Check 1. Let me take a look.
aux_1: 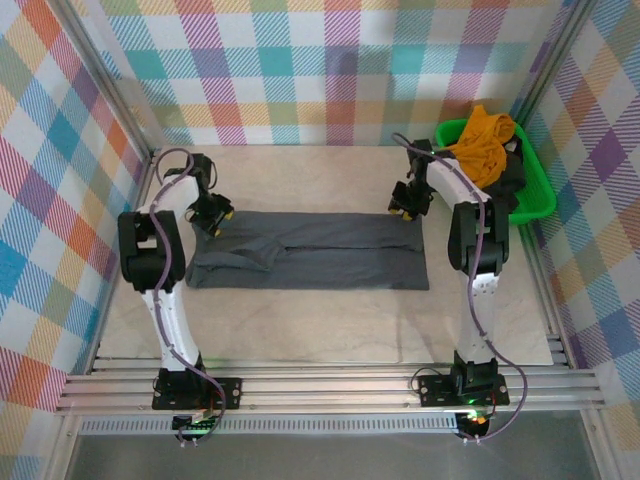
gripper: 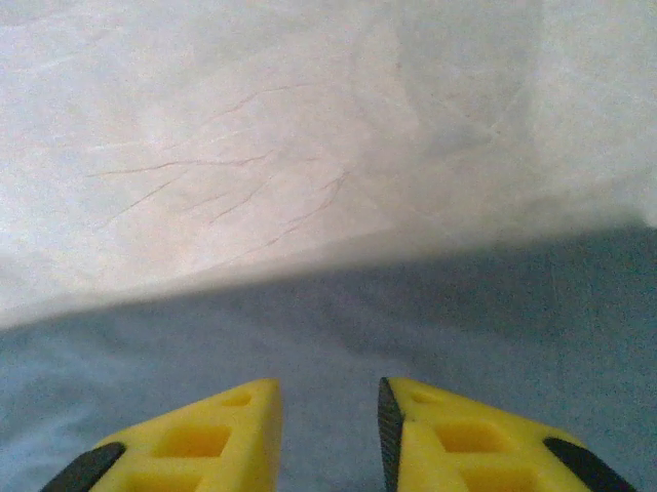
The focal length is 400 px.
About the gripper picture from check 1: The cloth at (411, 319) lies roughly four centimetres from the fingertips.
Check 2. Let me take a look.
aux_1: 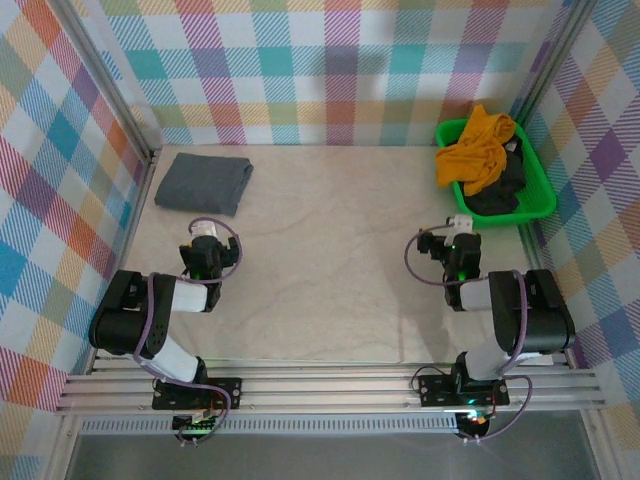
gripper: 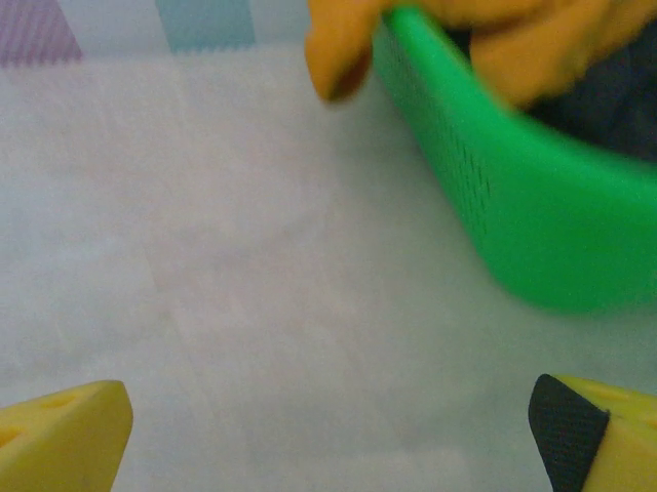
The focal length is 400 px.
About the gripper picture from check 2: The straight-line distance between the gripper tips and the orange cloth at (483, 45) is seventeen centimetres.
